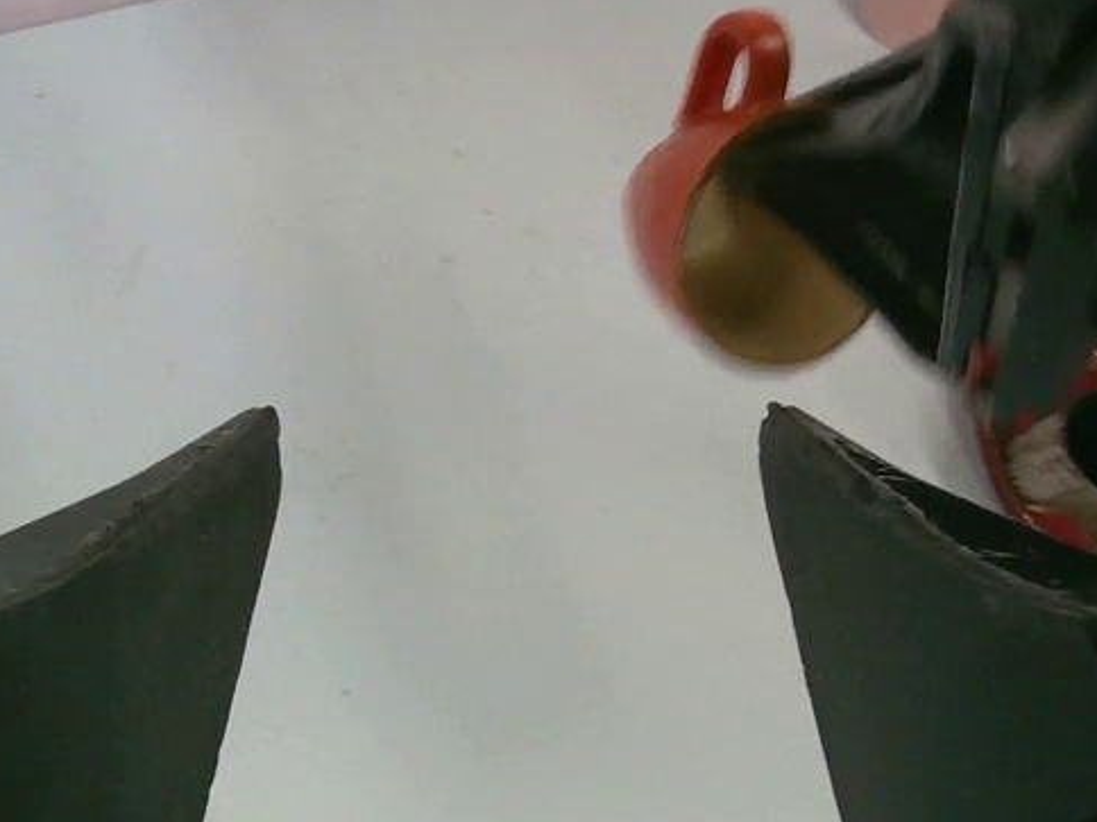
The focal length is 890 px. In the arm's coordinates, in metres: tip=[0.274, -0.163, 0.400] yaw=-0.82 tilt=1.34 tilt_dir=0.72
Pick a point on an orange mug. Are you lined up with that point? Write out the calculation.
Orange mug: pixel (721, 261)
Spot straight below the gripper: (454, 658)
Gap right in the image ≈ 0.053 m
Gap up in the image ≈ 0.058 m
Image right, in the arm's axes = (cos(yaw), sin(yaw)) = (cos(-0.82), sin(-0.82)) = (0.682, -0.731)
Image up, in the arm's axes = (-sin(yaw), cos(yaw)) = (0.731, 0.682)
Move = gap right × image right + gap up × image up = 0.053 × (0.682, -0.731) + 0.058 × (0.731, 0.682) = (0.079, 0.001) m
Target = tip + move = (0.274, -0.163) + (0.079, 0.001) = (0.353, -0.162) m
Distance to move = √(0.079² + 0.001²) = 0.079 m
Lined up (within 0.02 m)? 0.079 ≥ 0.02, so no
